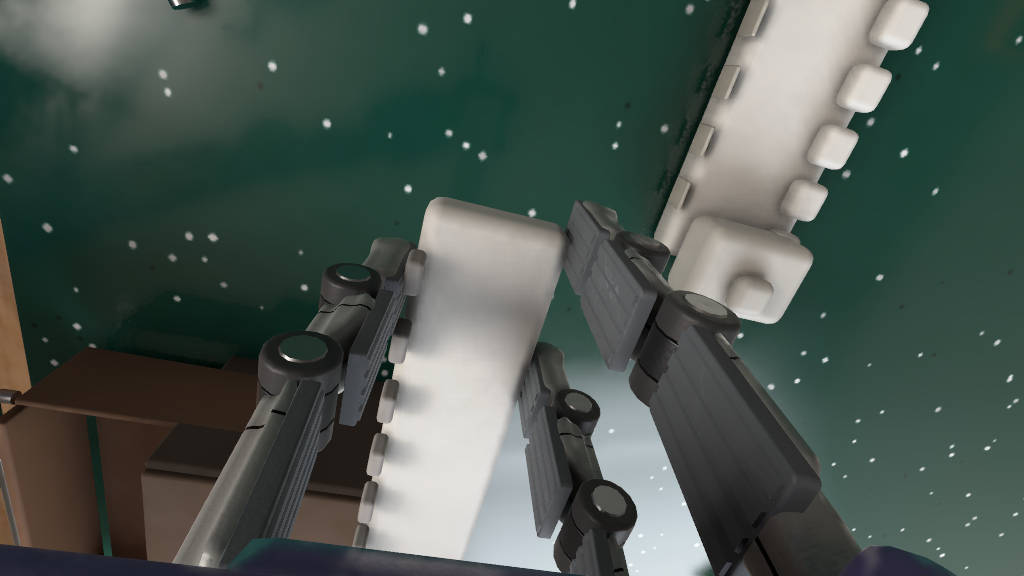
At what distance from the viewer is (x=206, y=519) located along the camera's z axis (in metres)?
0.064

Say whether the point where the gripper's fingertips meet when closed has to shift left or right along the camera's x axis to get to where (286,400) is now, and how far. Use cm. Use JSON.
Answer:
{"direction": "left", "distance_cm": 2.7}

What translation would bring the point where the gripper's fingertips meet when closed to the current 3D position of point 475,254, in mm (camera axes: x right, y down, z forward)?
(0, -18, -4)

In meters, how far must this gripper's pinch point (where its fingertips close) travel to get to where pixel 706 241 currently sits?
0.245

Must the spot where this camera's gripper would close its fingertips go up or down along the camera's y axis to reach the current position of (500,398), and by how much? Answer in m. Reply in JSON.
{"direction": "down", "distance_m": 0.030}

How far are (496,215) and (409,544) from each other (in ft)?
0.465

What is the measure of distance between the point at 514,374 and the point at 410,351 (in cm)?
3.6

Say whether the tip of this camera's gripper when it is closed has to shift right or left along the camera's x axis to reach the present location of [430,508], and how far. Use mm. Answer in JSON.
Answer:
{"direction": "left", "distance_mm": 21}

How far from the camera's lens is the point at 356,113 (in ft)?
1.154

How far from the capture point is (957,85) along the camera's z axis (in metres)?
0.369

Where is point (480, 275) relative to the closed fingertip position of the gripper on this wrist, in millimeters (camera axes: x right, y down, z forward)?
(1, -12, -1)

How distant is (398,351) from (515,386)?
44 millimetres

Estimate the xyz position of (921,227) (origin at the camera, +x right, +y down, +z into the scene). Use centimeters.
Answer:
(35.8, -5.3, 42.0)

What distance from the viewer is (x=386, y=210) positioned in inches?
15.14

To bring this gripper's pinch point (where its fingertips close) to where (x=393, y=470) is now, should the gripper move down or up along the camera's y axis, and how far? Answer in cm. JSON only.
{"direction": "down", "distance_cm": 6.0}

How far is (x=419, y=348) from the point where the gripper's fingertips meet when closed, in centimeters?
2.4

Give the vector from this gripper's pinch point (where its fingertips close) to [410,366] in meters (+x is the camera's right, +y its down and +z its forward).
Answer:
(-0.023, 0.018, 0.012)

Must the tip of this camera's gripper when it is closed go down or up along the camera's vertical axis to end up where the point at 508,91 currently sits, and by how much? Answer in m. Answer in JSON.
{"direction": "up", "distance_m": 0.152}

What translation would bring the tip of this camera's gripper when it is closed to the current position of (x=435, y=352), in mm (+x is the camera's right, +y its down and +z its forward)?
(-14, 13, 10)

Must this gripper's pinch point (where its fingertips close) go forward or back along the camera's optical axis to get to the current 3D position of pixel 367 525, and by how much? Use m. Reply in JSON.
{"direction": "forward", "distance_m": 0.044}
